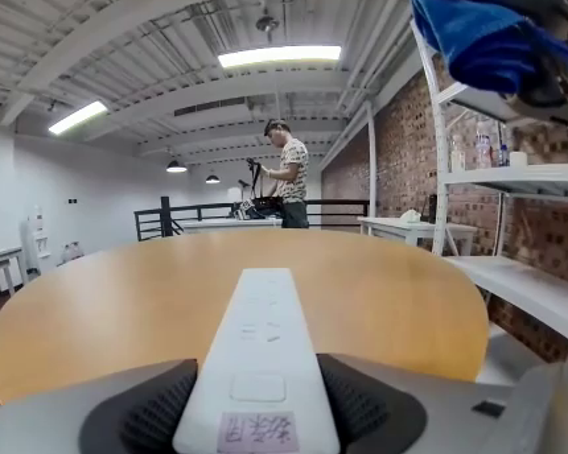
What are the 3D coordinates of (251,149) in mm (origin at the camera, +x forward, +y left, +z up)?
(4916, 762, 1951)

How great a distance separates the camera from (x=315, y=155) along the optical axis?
17.733 feet

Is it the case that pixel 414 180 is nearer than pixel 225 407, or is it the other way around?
pixel 225 407

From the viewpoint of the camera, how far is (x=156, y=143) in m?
3.87

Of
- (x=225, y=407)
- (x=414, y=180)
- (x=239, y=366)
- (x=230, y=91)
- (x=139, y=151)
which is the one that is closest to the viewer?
(x=225, y=407)

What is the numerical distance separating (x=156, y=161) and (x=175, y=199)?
1.09 metres

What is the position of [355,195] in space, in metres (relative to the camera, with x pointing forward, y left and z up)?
(3.858, -1.373, 0.608)

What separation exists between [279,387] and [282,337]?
0.03 metres

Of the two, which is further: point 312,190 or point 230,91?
point 312,190

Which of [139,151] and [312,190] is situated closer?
[139,151]

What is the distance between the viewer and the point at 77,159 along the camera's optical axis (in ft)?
7.90

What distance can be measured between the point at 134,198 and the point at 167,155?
1.68 m

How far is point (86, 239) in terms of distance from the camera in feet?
8.28

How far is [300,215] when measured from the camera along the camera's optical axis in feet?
5.56

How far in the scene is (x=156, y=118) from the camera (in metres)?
3.05

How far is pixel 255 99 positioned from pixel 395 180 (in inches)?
95.39

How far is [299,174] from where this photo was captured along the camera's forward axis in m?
1.68

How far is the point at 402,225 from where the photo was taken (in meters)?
1.21

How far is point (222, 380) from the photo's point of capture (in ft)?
0.21

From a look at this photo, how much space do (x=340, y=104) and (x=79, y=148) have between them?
15.179ft

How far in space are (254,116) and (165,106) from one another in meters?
1.50

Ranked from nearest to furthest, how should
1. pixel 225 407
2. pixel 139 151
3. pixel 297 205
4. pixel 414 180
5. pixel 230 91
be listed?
pixel 225 407, pixel 297 205, pixel 414 180, pixel 230 91, pixel 139 151

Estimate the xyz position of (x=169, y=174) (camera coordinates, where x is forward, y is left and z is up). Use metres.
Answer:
(4.794, 2.966, 1.496)
